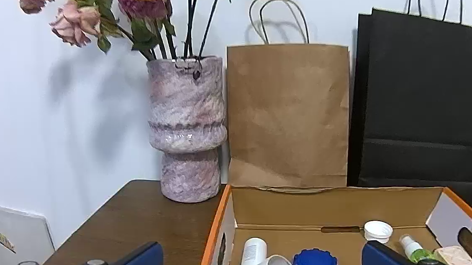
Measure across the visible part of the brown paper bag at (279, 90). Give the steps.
Physical size ~ 20.3 cm
Edge pixels: (227, 90), (348, 91)
Size in pixels = sqrt((348 - 227)**2 + (91 - 90)**2) = 121 px
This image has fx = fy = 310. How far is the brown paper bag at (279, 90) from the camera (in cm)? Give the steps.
Distance = focal length * physical size / size in pixels = 310 * 20.3 / 121 = 52.0 cm
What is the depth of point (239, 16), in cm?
51.6
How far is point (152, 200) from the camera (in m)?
0.529
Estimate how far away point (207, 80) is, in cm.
46.0
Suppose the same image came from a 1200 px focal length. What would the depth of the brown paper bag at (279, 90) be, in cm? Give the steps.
Distance = focal length * physical size / size in pixels = 1200 * 20.3 / 121 = 201.3 cm
